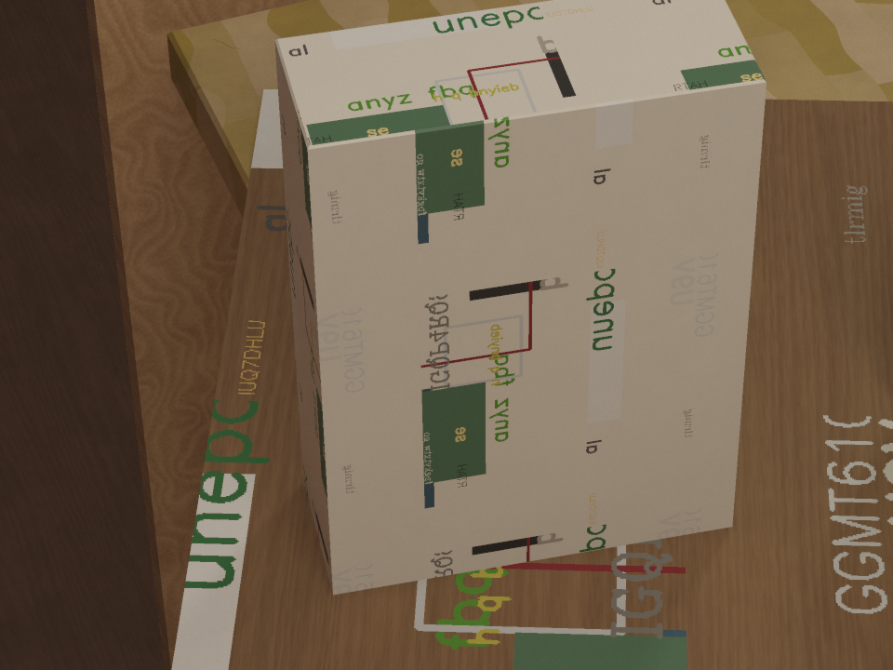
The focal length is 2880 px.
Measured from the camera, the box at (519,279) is 96 centimeters away.
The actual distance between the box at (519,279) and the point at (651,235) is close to 5 centimeters.
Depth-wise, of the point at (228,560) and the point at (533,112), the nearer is the point at (533,112).
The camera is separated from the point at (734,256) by 98 centimeters.
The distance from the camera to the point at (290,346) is 115 centimeters.
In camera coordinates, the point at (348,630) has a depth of 103 centimeters.
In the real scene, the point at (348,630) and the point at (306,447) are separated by 7 centimeters, point to point.
